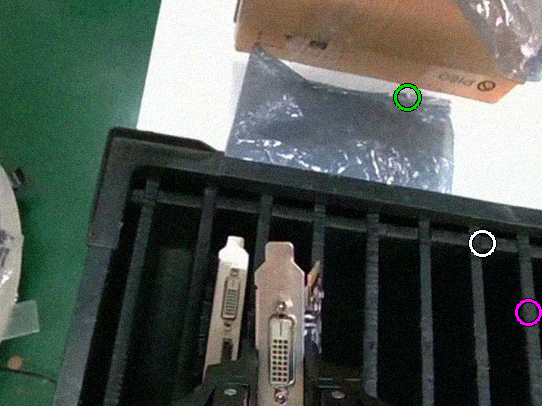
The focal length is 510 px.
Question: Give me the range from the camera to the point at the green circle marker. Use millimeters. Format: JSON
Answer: {"result_mm": 562}

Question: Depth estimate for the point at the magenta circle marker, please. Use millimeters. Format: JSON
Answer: {"result_mm": 377}

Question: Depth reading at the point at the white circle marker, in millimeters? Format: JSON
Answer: {"result_mm": 389}

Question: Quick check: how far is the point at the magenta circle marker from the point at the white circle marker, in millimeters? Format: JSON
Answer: {"result_mm": 57}

